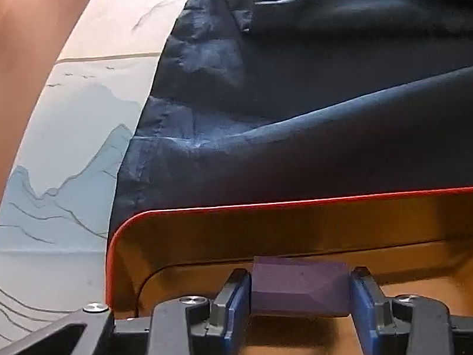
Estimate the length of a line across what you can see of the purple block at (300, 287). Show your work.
Actual size ≈ 2.0 cm
Opposite edges: (299, 314), (302, 258)
Apparent size = √((302 − 299)² + (314 − 258)²) = 56 px
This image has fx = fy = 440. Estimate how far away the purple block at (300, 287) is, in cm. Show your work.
Depth = focal length × actual size / apparent size = 440 × 2.0 / 56 = 15.7 cm
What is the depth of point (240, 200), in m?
0.20
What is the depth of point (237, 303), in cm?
11.8
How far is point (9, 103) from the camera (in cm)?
120.9
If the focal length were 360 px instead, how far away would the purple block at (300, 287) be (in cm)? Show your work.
Depth = focal length × actual size / apparent size = 360 × 2.0 / 56 = 12.9 cm
